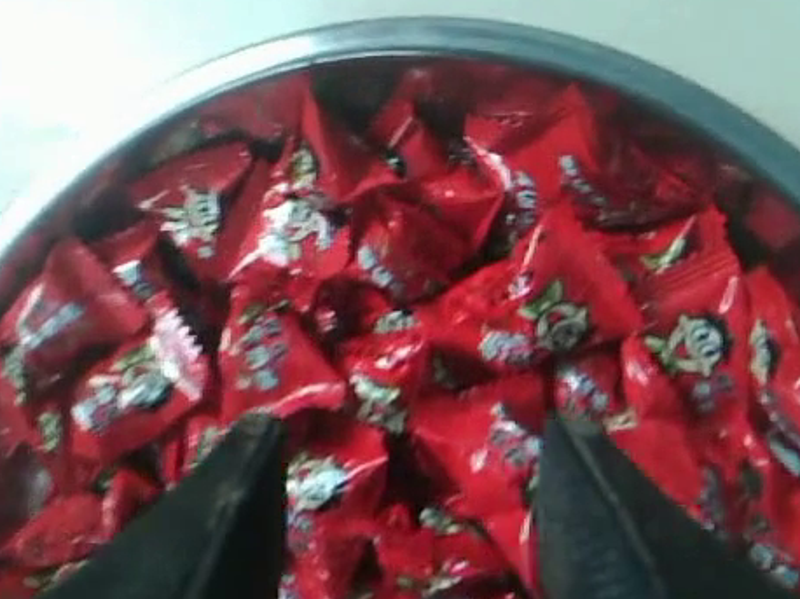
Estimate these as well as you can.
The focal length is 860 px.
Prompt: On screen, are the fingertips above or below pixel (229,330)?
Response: In the image, the fingertips are below pixel (229,330).

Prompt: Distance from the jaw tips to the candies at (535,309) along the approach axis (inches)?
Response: That'd be 2.0 inches.

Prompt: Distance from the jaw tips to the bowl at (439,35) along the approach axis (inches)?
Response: That'd be 3.1 inches.

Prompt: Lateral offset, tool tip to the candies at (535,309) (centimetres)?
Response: For the candies at (535,309): 2.4 centimetres to the right.

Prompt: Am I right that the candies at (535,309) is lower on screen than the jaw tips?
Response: No.

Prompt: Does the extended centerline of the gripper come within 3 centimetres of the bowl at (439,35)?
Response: no

